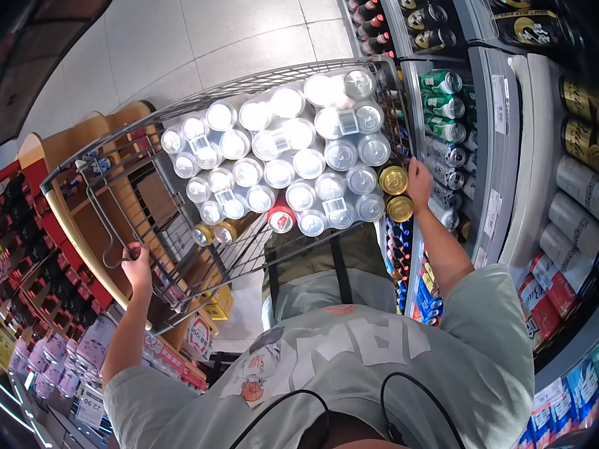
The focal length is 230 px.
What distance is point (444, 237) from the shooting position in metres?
0.384

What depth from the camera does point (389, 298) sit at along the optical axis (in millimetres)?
532

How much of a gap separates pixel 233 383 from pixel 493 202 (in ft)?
1.737

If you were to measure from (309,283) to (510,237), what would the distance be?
534 mm

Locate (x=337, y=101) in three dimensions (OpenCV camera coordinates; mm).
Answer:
(66, -216, 358)

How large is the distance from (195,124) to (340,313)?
45.6cm

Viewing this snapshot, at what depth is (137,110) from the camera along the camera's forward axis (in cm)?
89.3

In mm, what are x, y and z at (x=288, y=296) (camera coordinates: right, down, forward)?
(-30, 192, 595)

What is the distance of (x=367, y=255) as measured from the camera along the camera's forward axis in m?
0.623

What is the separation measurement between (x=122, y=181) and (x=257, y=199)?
800mm

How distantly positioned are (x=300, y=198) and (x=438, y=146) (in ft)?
1.389

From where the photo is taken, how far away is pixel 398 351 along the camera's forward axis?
0.202 meters

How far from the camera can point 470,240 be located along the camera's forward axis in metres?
0.415

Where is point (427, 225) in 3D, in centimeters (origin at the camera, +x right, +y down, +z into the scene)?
(27.3, -0.1, 43.7)

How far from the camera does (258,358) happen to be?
267mm

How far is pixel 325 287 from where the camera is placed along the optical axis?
0.563 m

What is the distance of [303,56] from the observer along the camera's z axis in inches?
36.02

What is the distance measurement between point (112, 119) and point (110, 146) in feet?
1.215
